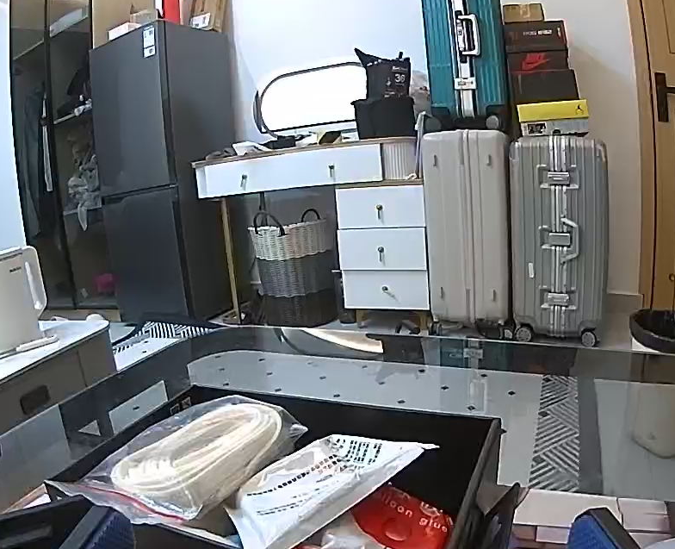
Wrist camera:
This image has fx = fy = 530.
Give me the range from the camera to the red-and-white packet seen at (396, 529). In m, please. Just the number.
0.18
Estimate the distance between the camera and the spot at pixel (557, 10). In m, please. Just the number.
1.96
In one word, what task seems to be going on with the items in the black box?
Packing
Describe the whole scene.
A black open box holding several packets sits on a glass-topped table in a home. Behind it are a dark fridge, a white dressing table with drawers and a mirror, and a woven basket. Suitcases and shoe boxes are stacked near a wooden door on the right.
Where along the depth axis is the white kettle seen at (9, 296), counting from the camera, in m? Just the number.
1.03
Q: distance between the red-and-white packet seen at (396, 529) and the white printed pouch seen at (327, 486), in m? Just the number.
0.03
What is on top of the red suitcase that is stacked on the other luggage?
The stacked suitcase is teal, not red.
